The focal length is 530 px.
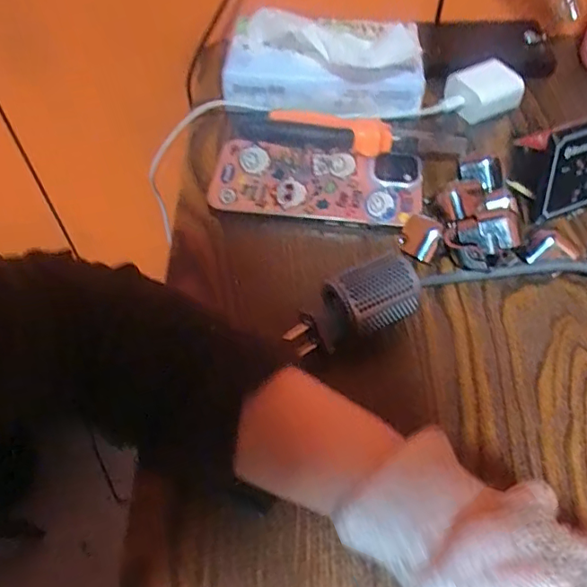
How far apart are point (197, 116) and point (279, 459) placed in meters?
0.286

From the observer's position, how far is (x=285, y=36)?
37.6cm

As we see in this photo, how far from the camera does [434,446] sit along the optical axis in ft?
0.653

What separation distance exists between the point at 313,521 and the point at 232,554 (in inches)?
1.58

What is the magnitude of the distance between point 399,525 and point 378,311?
0.123m

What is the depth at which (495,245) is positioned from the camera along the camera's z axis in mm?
320

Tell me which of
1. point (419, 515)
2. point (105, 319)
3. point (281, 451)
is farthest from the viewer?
point (105, 319)

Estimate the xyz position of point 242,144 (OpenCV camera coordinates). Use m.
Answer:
(-0.036, -0.107, 0.380)

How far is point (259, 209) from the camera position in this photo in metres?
0.355

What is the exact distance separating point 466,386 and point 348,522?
122mm

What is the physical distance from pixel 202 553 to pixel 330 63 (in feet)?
0.999

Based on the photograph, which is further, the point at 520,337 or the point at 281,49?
the point at 281,49

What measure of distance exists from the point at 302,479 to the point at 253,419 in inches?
1.31

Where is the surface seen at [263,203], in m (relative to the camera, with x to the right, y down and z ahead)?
(-0.020, -0.060, 0.354)

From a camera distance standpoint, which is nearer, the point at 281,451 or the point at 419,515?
the point at 419,515

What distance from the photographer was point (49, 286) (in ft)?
0.902

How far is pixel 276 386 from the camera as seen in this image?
0.218 metres

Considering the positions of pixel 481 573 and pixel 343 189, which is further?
pixel 343 189

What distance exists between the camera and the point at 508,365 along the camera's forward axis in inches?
11.68

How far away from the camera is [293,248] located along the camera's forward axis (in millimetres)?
350

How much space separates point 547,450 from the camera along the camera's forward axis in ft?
0.884

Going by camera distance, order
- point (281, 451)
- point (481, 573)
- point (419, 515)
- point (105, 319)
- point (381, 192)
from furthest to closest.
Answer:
point (381, 192) → point (105, 319) → point (281, 451) → point (419, 515) → point (481, 573)

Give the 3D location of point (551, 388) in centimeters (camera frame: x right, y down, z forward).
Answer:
(14.1, 5.2, 28.9)
